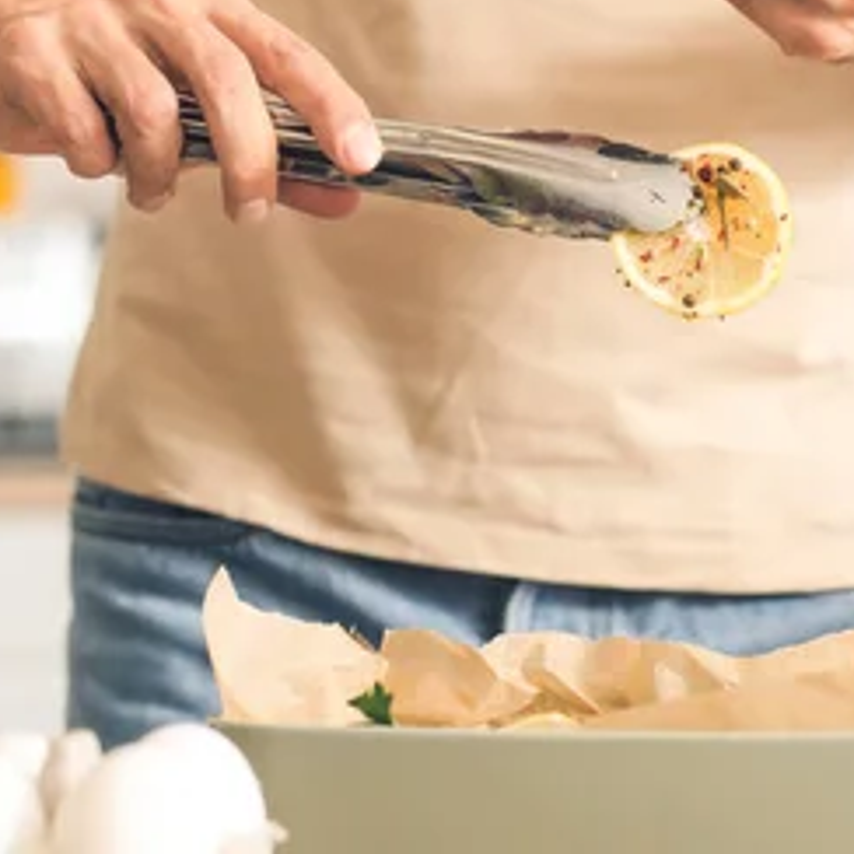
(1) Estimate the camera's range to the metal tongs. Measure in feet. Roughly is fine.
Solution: approx. 5 feet
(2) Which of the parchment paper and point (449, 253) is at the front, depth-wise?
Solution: the parchment paper
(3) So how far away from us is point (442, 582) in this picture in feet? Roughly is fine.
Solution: approx. 7 feet
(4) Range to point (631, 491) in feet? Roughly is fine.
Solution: approx. 7 feet
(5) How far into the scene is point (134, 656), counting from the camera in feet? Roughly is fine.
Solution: approx. 7 feet
